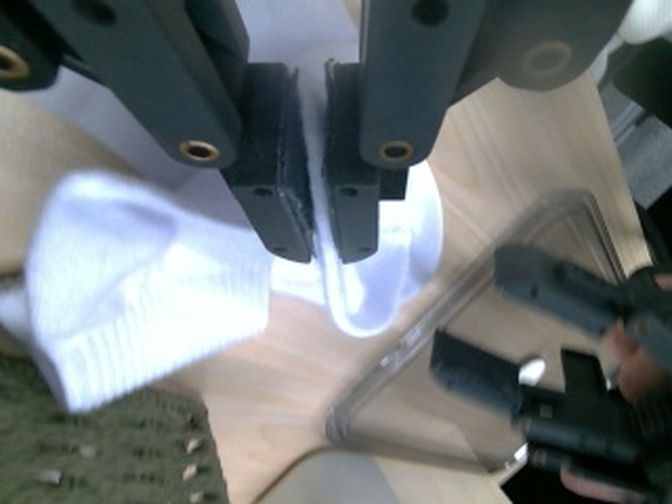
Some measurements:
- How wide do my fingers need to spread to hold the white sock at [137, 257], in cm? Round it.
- 6 centimeters
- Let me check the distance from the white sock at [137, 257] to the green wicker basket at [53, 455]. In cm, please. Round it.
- 8 centimeters
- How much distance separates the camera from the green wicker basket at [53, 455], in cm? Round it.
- 14 centimeters
